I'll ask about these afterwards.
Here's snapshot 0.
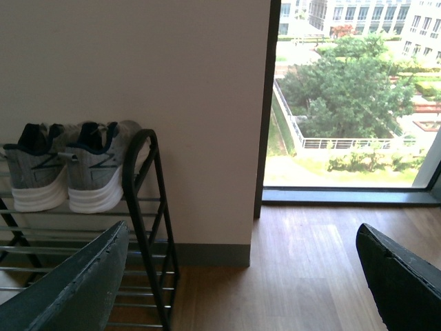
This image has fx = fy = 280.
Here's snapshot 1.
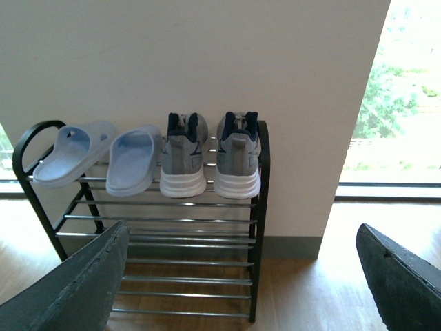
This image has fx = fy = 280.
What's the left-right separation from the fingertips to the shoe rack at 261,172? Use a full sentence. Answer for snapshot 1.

To be in line with the shoe rack at 261,172, the fingertips should slide 6 cm to the right.

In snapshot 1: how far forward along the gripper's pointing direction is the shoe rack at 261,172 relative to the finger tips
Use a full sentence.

Measured along the approach axis, the fingertips are short of the shoe rack at 261,172 by 31 cm.

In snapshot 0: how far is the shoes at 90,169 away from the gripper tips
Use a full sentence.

The separation between the fingertips and the shoes at 90,169 measures 38 cm.

